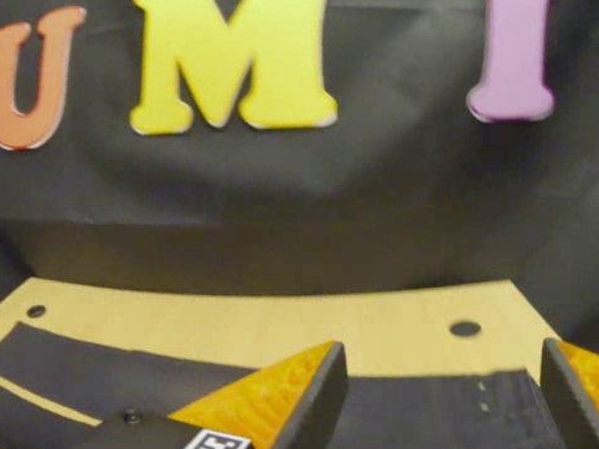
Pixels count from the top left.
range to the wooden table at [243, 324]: 27.7 inches
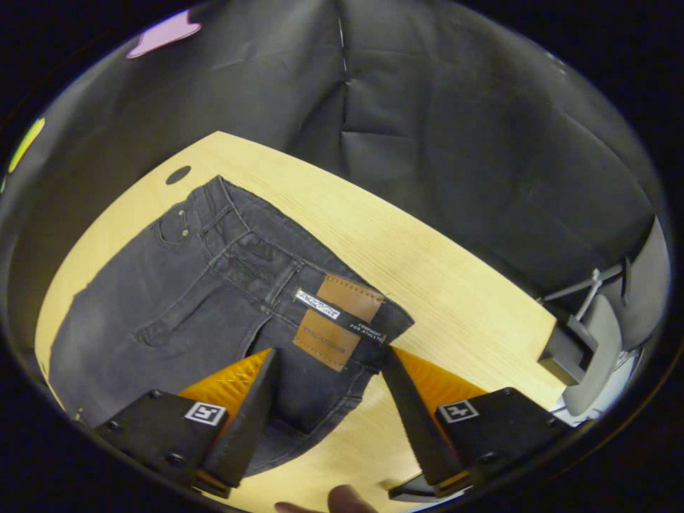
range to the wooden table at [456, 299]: 6.5 inches
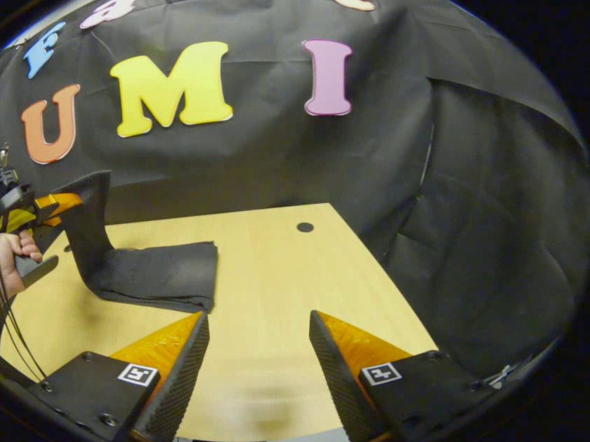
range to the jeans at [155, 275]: 17.6 inches
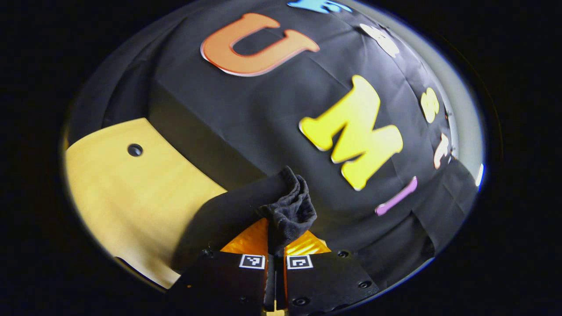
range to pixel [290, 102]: 12.6 inches
